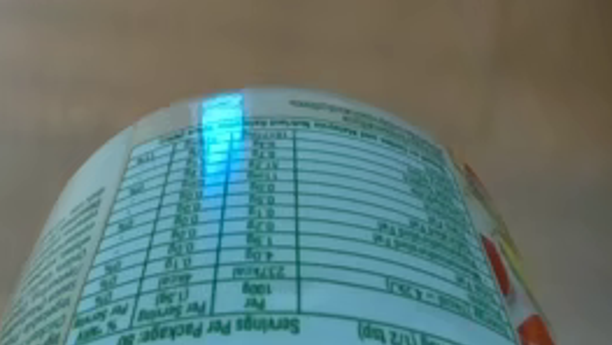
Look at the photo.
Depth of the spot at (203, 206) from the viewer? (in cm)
7.7
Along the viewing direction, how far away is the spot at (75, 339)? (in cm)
6.8
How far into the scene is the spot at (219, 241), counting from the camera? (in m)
0.073
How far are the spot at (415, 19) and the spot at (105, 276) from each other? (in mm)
319
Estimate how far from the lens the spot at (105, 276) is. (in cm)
7.4
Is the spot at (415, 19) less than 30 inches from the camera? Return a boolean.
True
